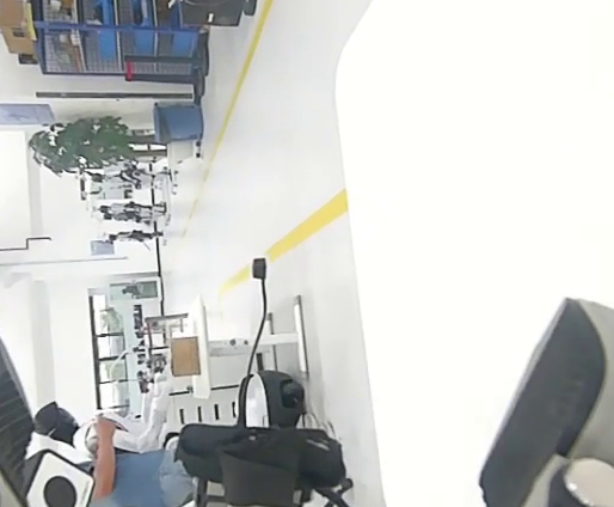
At what distance from the camera does the spot at pixel <194, 153> appear? In centimetres, please. Just the number.

576.4

distance from camera to the spot at pixel <577, 96>? In centimetres, please. Just the number.

34.9

What's the additional depth of the spot at pixel <129, 207> compared with the spot at pixel <397, 416>? In centimetres, please. Just the number.

587.8

For my depth test, please say which of the spot at pixel <429, 366> and the spot at pixel <37, 312> is the farther object.

spot at pixel <37, 312>

Distance of the spot at pixel <468, 264> from the lens? In centimetres, please. Just the number.

45.5

